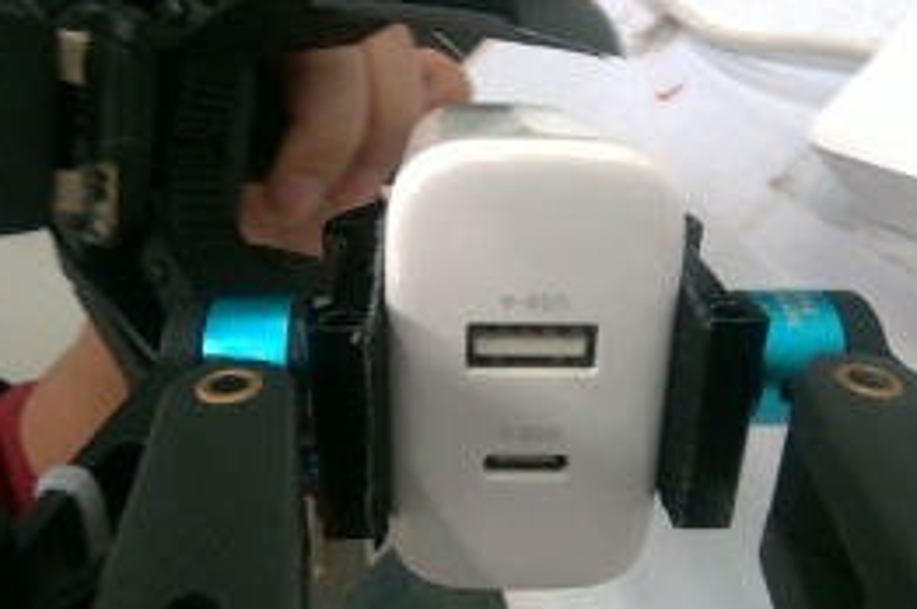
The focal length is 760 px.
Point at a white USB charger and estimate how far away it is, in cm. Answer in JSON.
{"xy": [526, 236], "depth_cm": 8.7}
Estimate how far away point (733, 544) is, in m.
0.182
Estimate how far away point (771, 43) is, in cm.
27.8
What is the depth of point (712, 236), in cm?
25.0
